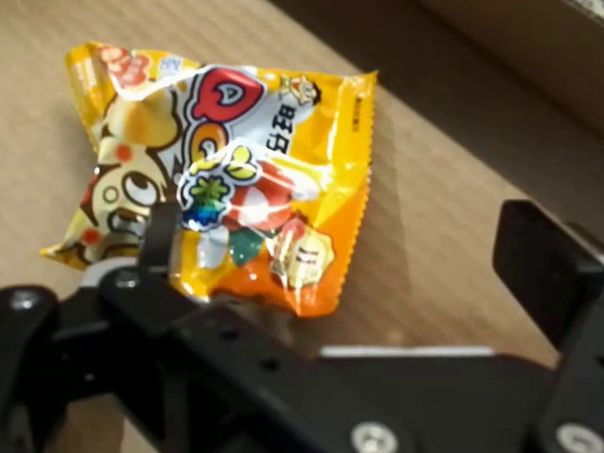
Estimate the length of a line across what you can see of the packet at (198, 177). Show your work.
Real span ≈ 8.4 cm
Edges: (97, 165), (366, 198)
Span in pixels = √((366 − 97)² + (198 − 165)²) = 271 px
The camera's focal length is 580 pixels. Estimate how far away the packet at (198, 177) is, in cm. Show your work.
Distance = focal length × real span / span in pixels = 580 × 8.4 / 271 = 18.0 cm
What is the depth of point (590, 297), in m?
0.12
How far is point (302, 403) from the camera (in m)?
0.07
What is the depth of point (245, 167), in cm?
18.2
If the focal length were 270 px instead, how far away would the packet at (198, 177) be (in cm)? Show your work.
Distance = focal length × real span / span in pixels = 270 × 8.4 / 271 = 8.4 cm
